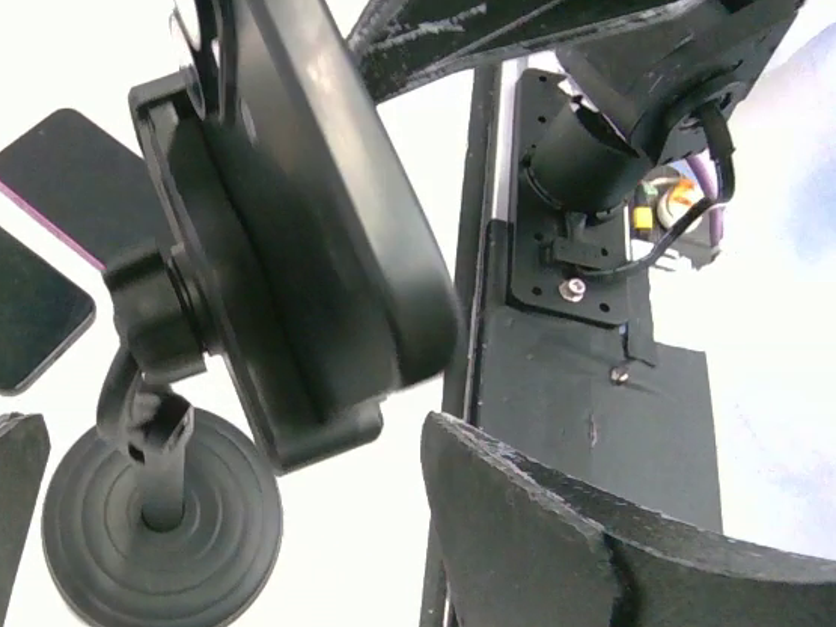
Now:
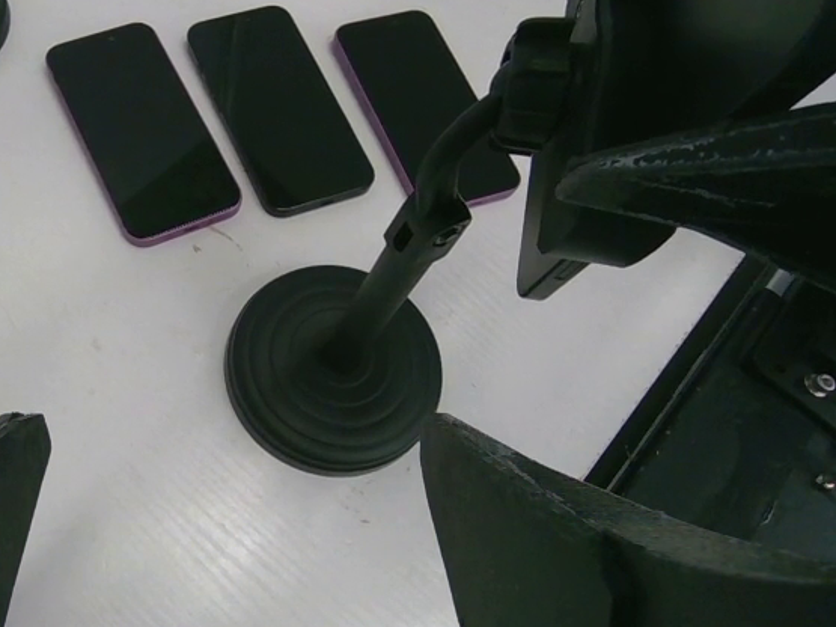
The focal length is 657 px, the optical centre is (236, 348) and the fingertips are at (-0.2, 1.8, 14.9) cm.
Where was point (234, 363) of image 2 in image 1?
[69, 571]
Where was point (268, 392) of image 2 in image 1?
[124, 577]
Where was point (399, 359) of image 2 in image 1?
[220, 477]
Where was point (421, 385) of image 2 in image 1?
[253, 490]
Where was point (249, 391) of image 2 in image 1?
[103, 585]
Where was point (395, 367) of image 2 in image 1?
[220, 488]
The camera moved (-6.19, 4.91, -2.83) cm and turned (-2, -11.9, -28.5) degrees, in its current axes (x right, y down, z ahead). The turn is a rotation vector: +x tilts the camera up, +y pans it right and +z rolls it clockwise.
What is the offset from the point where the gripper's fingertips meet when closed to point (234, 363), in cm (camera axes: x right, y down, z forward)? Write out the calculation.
Match in image 1: (69, 571)
Lens distortion: small
Without the rotation = (69, 571) rotated by (2, 11.9, 28.5) degrees = (129, 469)
Shift in y = 469 - 363 = 106 px
Pixels from centre = 469 - 348 = 121 px
Depth = (focal length * move down - pixels from centre * move ahead) / shift = (657 * 4.91 - 121 * (-2.83)) / 106 = (3225.87 - (-342.43)) / 106 = 3568.3 / 106 = 33.7 cm
Right of the camera = (x - centre x) * depth / focal length = (234 - 236) * 33.7 / 657 = -0.1 cm
Down from the camera = (y - centre y) * depth / focal length = (363 - 348) * 33.7 / 657 = 0.8 cm
Offset = (right, down, depth) - fingertips = (-0.1, 0.8, 33.7) - (-0.2, 1.8, 14.9) = (0.1, -1.0, 18.8) cm
Is that point where the fingertips would close? no
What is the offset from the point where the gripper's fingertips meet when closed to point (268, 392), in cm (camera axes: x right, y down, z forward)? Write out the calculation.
Match in image 1: (124, 577)
Lens distortion: small
Without the rotation = (124, 577) rotated by (2, 11.9, 28.5) degrees = (170, 501)
Shift in y = 501 - 392 = 109 px
Pixels from centre = 501 - 348 = 153 px
Depth = (focal length * move down - pixels from centre * move ahead) / shift = (657 * 4.91 - 153 * (-2.83)) / 109 = (3225.87 - (-432.99)) / 109 = 3658.86 / 109 = 33.6 cm
Right of the camera = (x - centre x) * depth / focal length = (268 - 236) * 33.6 / 657 = 1.6 cm
Down from the camera = (y - centre y) * depth / focal length = (392 - 348) * 33.6 / 657 = 2.3 cm
Offset = (right, down, depth) - fingertips = (1.6, 2.3, 33.6) - (-0.2, 1.8, 14.9) = (1.8, 0.5, 18.7) cm
Is that point where the fingertips would close? no
